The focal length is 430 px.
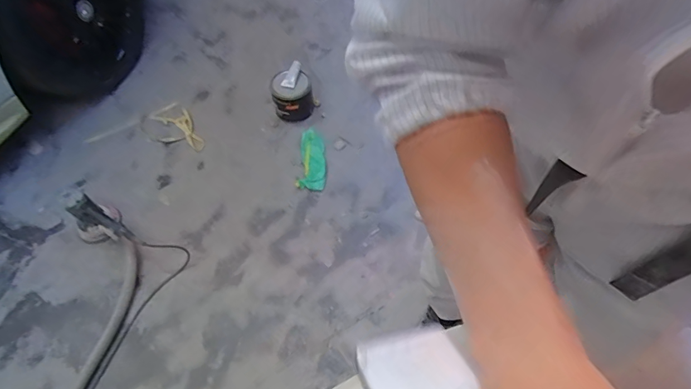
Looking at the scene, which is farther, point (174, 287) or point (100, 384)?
point (174, 287)

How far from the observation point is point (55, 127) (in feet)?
5.338

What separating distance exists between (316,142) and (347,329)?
2.193 ft

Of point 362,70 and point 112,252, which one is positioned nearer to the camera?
point 362,70

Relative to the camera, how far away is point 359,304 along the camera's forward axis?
4.198ft

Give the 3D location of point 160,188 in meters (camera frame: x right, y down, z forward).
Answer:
(-0.641, -0.022, 1.472)

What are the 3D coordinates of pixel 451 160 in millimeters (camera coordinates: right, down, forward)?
(66, -21, 266)

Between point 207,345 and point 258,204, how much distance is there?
485mm

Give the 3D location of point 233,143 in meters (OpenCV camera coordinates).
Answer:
(-0.415, -0.188, 1.571)

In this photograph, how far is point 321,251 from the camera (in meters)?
1.365

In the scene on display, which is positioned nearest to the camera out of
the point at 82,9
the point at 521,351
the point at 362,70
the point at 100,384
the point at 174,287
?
the point at 521,351

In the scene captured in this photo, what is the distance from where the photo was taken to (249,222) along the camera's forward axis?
1.433m

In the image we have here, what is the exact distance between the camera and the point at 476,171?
26.7cm

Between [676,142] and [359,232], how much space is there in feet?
3.885

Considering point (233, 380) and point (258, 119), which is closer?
point (233, 380)

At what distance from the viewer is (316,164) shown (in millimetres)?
1506

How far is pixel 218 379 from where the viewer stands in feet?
3.780

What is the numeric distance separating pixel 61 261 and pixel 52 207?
0.216 metres

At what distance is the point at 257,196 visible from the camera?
1479 millimetres

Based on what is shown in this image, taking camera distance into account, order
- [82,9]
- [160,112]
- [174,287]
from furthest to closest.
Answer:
[160,112] → [82,9] → [174,287]

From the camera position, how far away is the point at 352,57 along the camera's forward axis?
0.293 m

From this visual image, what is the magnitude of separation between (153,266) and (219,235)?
0.702 feet

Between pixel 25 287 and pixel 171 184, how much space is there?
52.1 centimetres
